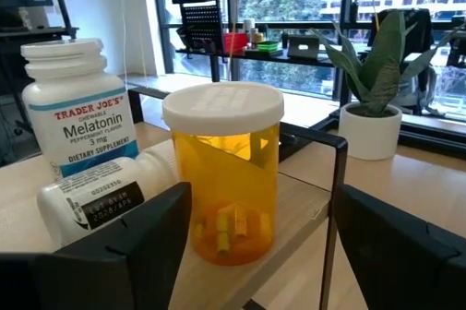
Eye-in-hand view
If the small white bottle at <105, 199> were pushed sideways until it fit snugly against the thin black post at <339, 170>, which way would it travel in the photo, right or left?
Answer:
right
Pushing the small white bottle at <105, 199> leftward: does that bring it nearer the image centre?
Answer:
no
